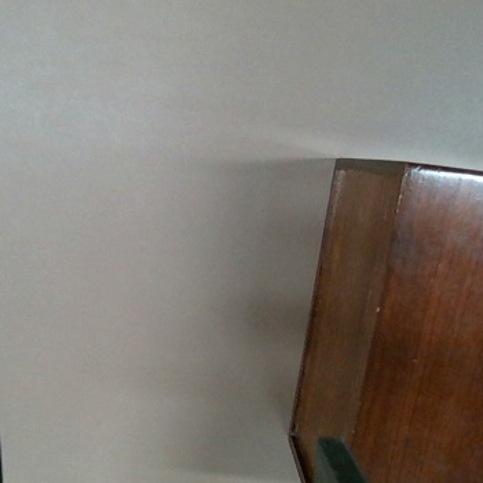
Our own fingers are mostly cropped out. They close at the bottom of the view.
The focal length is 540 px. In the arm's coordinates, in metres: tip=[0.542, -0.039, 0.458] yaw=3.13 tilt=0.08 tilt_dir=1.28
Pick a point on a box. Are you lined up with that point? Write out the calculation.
Box: pixel (463, 354)
Spot straight below the gripper: (191, 250)
Error right in the image ≈ 0.218 m
Error up in the image ≈ -0.056 m
Image right, in the arm's axes = (cos(yaw), sin(yaw)) = (cos(3.13), sin(3.13)) = (-1.000, 0.012)
Image up, in the arm's axes = (-sin(yaw), cos(yaw)) = (-0.012, -1.000)
Move = error right · image right + error up · image up = 0.218 · (-1.000, 0.012) + (-0.056) · (-0.012, -1.000) = (-0.217, 0.059) m
Goal = tip + move = (0.542, -0.039) + (-0.217, 0.059) = (0.325, 0.020) m
Length of the move = √((-0.217)² + 0.059²) = 0.225 m
Lined up (within 0.02 m)? 0.225 ≥ 0.02, so no
